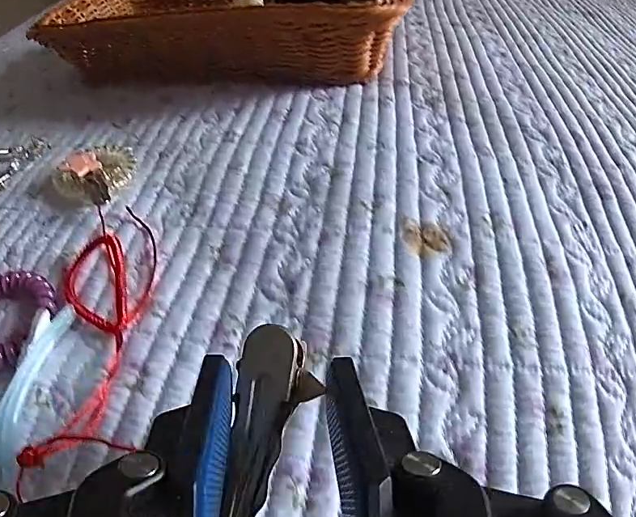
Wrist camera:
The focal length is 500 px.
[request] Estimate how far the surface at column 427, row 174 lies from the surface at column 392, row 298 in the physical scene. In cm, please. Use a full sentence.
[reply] distance from the surface at column 392, row 298 to the surface at column 427, row 174 is roughly 8 cm
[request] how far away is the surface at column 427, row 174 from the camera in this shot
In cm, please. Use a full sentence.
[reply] The depth of the surface at column 427, row 174 is 25 cm.
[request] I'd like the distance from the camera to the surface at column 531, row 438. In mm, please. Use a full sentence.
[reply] The range from the camera to the surface at column 531, row 438 is 145 mm.
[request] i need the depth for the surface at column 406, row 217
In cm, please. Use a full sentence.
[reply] The distance from the camera to the surface at column 406, row 217 is 22 cm.
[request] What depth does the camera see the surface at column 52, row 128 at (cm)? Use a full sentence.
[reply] In camera coordinates, the surface at column 52, row 128 has a depth of 31 cm.
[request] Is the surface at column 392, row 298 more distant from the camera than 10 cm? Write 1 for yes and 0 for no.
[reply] 1
